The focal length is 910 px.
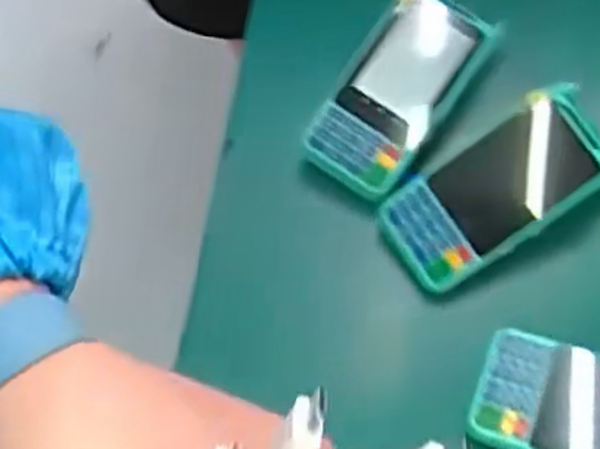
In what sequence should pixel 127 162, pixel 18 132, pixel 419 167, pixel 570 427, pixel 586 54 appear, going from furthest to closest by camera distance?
pixel 127 162, pixel 586 54, pixel 419 167, pixel 570 427, pixel 18 132

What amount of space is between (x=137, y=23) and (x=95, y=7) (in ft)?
0.28

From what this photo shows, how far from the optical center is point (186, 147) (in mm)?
1778

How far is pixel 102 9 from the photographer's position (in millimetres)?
1589

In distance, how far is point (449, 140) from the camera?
0.64 meters

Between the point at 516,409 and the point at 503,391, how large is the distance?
0.043 ft

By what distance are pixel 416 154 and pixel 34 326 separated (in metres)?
0.43

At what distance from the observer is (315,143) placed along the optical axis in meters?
0.65

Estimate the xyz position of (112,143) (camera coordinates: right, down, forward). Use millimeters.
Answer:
(-371, -162, 1813)

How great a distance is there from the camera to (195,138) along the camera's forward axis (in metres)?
1.75

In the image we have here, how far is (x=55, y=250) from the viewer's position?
0.27 m

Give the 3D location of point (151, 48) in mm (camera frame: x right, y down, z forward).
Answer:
(-264, -314, 1623)

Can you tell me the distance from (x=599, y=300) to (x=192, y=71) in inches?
43.34

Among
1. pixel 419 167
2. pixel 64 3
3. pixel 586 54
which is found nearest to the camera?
pixel 419 167

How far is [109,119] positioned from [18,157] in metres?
1.54

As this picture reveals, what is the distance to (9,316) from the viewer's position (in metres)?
0.25

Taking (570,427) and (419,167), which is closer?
(570,427)

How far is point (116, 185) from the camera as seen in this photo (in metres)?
1.87

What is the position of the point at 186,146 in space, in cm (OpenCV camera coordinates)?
(-22.0, -15.3, 177.4)

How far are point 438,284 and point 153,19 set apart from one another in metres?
1.08

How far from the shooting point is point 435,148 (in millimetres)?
641

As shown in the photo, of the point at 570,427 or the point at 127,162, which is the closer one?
the point at 570,427
